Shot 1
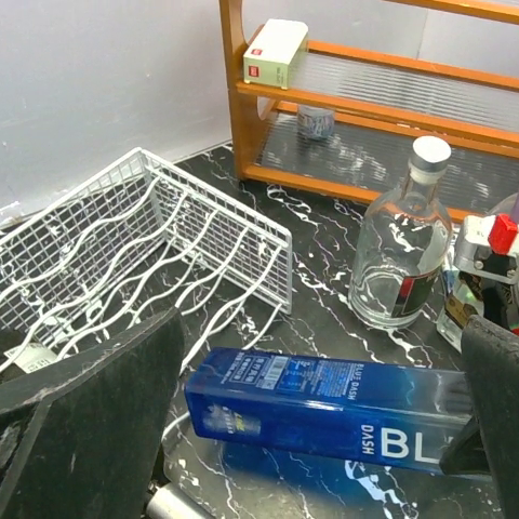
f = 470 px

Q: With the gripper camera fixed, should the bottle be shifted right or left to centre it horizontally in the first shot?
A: left
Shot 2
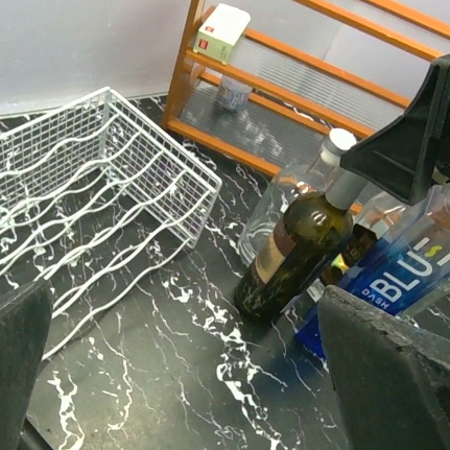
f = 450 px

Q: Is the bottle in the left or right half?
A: right
